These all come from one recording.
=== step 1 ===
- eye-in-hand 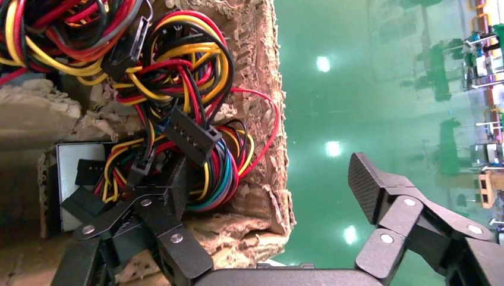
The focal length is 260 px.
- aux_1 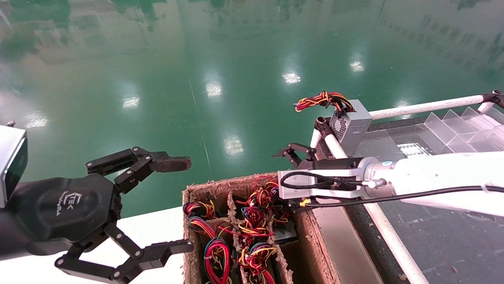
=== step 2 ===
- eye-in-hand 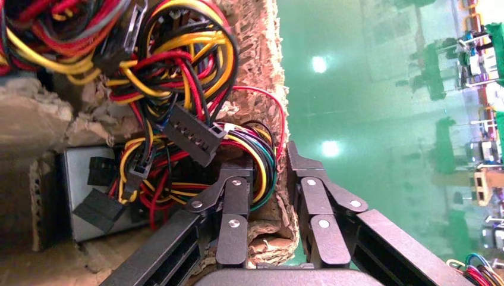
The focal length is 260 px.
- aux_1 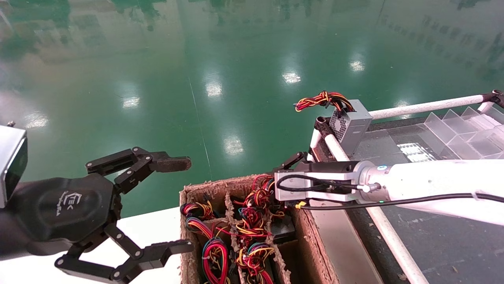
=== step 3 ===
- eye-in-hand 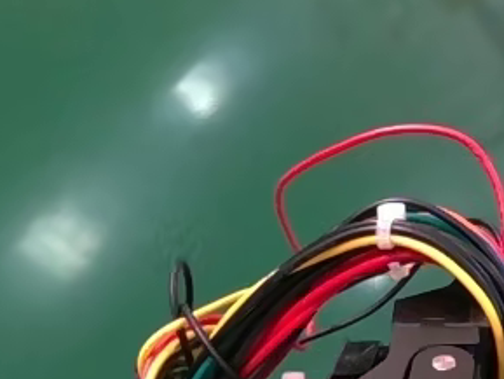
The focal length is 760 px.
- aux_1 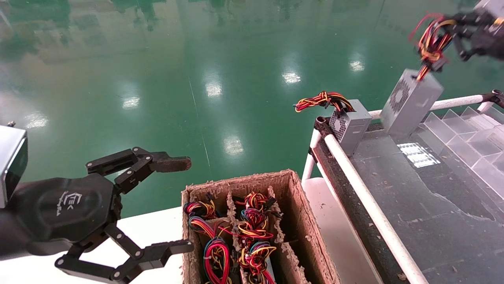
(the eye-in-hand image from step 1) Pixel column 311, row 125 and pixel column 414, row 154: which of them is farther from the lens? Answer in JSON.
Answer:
{"result": "pixel column 414, row 154"}
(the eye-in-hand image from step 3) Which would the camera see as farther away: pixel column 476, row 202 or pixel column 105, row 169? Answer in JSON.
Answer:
{"result": "pixel column 476, row 202"}
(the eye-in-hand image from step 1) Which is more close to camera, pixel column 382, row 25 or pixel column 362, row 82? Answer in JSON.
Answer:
{"result": "pixel column 362, row 82"}
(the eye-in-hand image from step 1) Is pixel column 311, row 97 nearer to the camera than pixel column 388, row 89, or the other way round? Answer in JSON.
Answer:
{"result": "pixel column 311, row 97"}
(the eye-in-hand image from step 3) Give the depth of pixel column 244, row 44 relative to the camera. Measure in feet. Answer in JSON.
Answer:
{"result_ft": 7.7}
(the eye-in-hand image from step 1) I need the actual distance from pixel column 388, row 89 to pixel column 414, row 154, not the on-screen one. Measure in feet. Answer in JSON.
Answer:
{"result_ft": 2.5}
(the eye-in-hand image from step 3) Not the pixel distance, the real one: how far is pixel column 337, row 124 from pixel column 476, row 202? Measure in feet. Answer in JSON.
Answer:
{"result_ft": 2.2}
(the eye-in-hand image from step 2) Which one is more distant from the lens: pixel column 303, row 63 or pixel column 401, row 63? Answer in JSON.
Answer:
{"result": "pixel column 401, row 63"}
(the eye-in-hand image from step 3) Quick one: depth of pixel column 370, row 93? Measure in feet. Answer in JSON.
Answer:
{"result_ft": 8.9}
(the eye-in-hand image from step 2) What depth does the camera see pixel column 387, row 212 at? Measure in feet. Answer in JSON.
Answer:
{"result_ft": 7.0}
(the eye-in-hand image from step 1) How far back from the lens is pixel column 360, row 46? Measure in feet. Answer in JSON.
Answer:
{"result_ft": 6.7}
